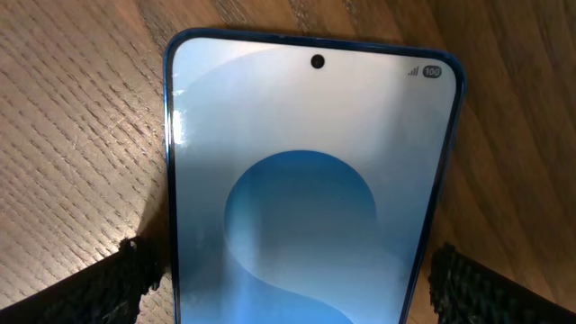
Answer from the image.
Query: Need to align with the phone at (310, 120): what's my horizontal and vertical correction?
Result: Right 0.7cm, up 4.7cm
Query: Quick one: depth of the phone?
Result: 8.0cm
